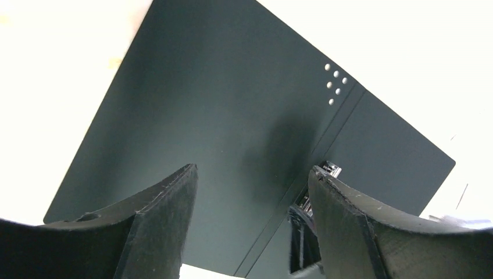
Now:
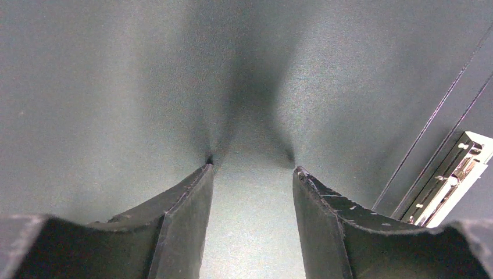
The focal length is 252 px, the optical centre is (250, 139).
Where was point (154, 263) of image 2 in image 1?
on the gripper
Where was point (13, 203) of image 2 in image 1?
hidden
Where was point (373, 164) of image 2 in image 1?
[259, 197]
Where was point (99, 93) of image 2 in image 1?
[118, 183]
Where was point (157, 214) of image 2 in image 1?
on the gripper
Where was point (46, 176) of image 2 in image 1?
hidden
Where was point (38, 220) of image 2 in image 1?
on the gripper
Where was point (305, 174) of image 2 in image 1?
on the gripper
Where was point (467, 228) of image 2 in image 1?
on the gripper
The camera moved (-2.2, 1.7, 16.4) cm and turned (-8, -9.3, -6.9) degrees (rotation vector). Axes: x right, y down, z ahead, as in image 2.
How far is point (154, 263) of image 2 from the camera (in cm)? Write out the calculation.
Same point in image 1: it moves with the camera, so can't triangulate
Depth by eye ≈ 6.3 cm
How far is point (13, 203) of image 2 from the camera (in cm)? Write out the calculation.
Same point in image 1: hidden, so can't triangulate
Depth by eye ≈ 15.3 cm
